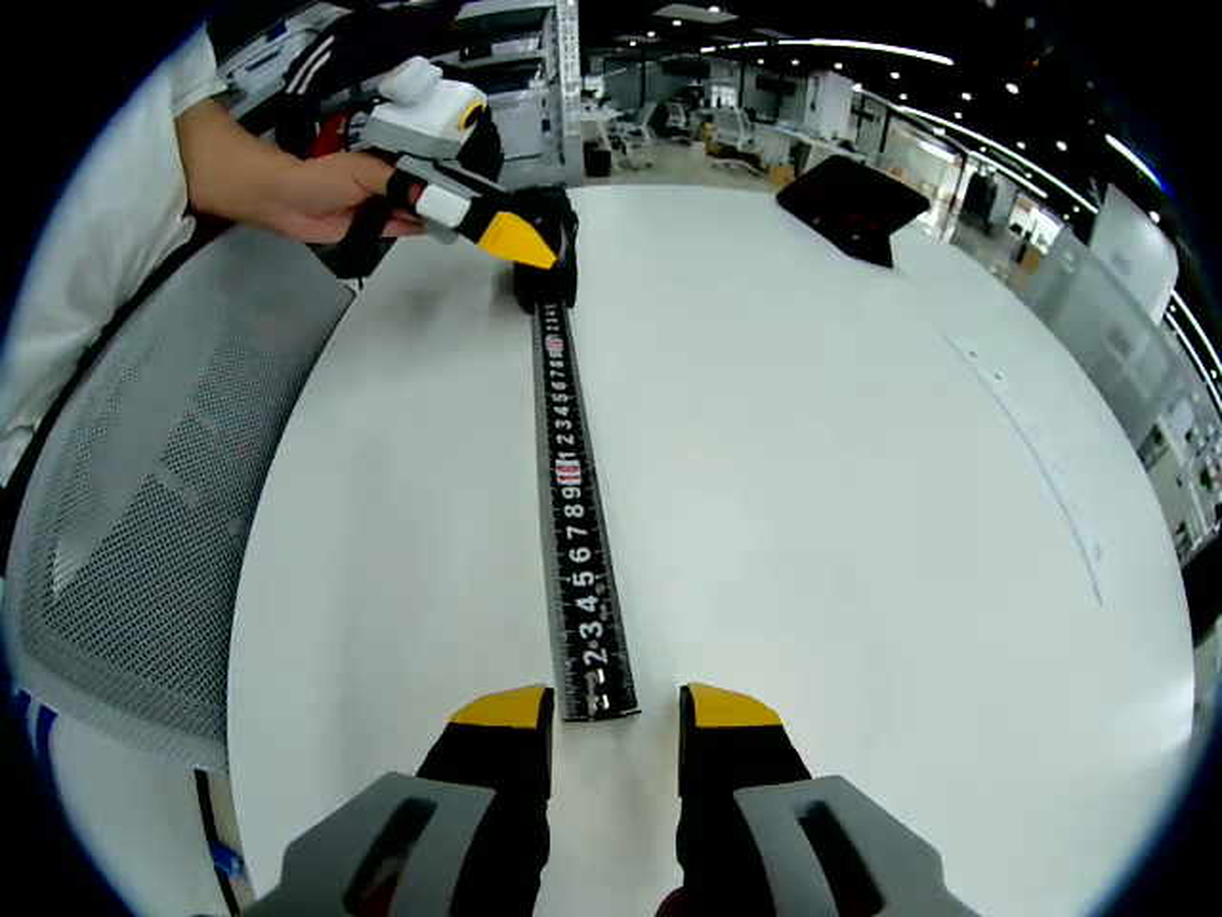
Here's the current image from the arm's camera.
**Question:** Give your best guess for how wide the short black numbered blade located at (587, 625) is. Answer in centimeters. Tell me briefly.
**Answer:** The short black numbered blade located at (587, 625): about 2.5 cm.

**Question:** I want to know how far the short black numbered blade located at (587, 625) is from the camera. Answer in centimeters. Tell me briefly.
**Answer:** Roughly 14.0 cm from the viewpoint.

